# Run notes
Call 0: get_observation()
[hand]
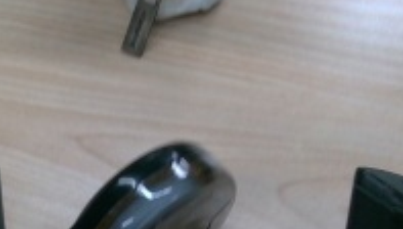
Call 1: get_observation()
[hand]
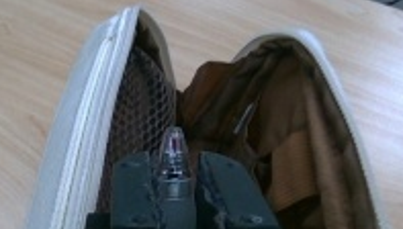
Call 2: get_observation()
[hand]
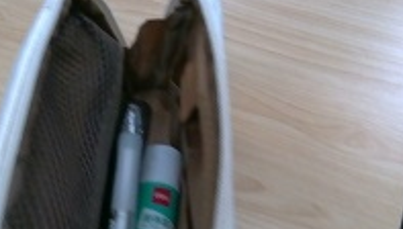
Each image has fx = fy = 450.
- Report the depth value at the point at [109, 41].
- I'd estimate 25.2 centimeters.
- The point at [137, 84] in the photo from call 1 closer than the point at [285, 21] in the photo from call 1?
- yes
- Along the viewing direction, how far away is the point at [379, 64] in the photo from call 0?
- Roughly 18.5 centimeters from the viewpoint.
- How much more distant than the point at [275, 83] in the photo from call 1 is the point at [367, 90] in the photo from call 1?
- Around 12.1 centimeters, I think.
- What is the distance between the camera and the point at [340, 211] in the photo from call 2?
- That's 25.7 centimeters.
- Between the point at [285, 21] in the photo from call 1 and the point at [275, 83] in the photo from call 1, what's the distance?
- Close to 17.8 centimeters.
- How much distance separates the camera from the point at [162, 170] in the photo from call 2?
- 24.4 centimeters from the camera.
